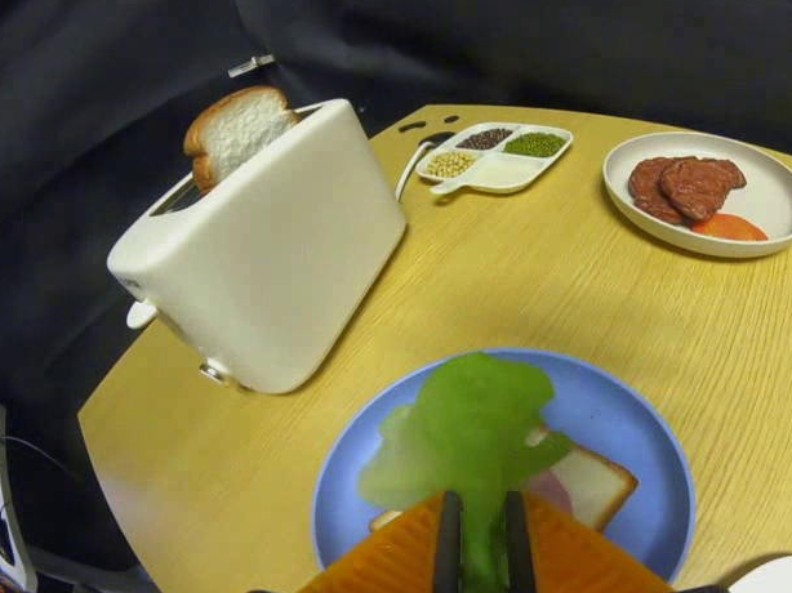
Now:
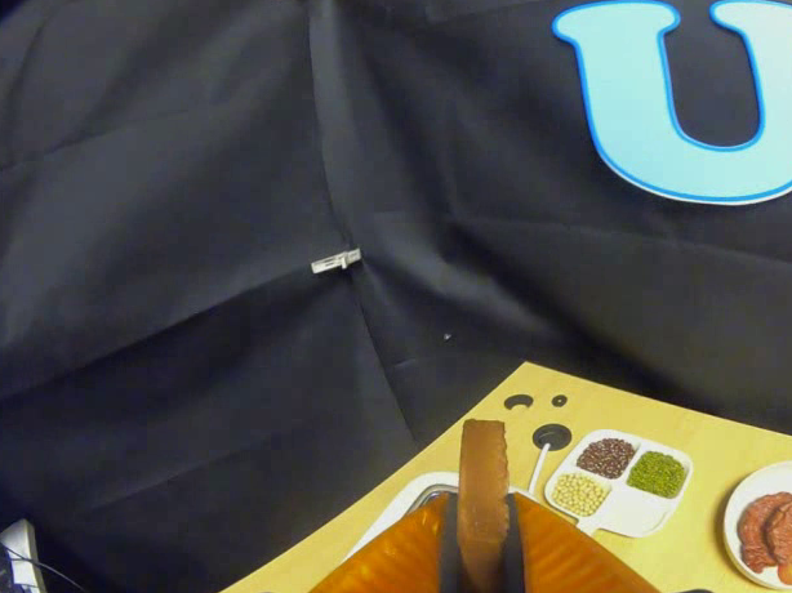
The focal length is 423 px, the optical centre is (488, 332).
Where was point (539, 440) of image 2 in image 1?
[423, 142]
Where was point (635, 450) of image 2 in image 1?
[513, 132]
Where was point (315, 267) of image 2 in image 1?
[231, 73]
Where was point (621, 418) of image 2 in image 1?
[505, 118]
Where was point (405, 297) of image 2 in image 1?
[316, 80]
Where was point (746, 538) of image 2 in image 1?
[637, 189]
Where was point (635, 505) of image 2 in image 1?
[505, 165]
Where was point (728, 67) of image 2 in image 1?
out of view
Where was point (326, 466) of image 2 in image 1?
hidden
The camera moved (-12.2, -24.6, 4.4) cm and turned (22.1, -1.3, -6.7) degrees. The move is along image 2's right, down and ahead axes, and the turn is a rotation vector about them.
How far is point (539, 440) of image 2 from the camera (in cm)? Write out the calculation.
In image 1: (423, 142)
Lens distortion: too large to triangulate
Depth by eye ≈ 54.9 cm
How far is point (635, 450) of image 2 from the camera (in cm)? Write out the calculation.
In image 1: (513, 132)
Lens distortion: too large to triangulate
Depth by eye ≈ 48.6 cm
